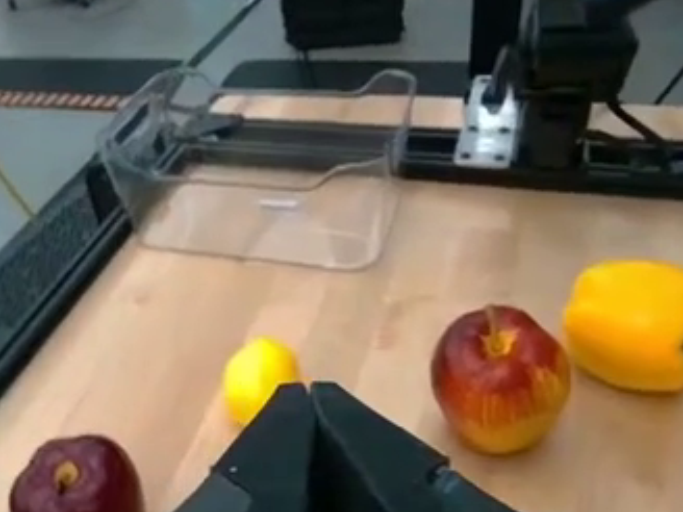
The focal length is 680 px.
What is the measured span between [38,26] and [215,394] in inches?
160.28

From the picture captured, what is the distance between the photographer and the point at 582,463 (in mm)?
420

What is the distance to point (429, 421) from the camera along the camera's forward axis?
1.464 feet

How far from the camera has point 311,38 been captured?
3205mm

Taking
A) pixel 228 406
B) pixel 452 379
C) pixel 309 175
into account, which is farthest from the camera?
pixel 309 175

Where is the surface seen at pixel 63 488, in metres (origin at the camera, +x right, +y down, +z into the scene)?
(-0.140, 0.118, 0.318)

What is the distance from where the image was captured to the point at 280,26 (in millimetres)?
3546

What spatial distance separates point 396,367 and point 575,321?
0.119 metres

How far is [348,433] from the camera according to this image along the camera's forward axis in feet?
0.276

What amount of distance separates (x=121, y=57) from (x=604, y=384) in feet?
11.021

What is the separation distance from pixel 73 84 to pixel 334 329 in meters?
3.055

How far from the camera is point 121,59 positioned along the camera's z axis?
334.7 centimetres

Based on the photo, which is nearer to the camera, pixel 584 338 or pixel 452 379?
pixel 452 379

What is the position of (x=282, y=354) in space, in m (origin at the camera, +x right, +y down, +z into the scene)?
(-0.040, 0.065, 0.441)

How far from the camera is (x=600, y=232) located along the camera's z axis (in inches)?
23.76

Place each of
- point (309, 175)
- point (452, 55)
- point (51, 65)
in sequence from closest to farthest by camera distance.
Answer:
1. point (309, 175)
2. point (452, 55)
3. point (51, 65)

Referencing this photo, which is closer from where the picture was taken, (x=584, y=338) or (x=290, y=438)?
(x=290, y=438)

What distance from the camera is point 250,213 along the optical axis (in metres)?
0.567

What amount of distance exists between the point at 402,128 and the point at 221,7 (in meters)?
3.622

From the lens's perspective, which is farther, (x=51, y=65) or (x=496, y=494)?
(x=51, y=65)

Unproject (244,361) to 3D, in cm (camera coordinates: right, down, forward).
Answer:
(-6.4, 6.9, 43.3)

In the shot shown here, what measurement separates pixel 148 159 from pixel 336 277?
0.219 metres

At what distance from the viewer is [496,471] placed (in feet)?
1.360
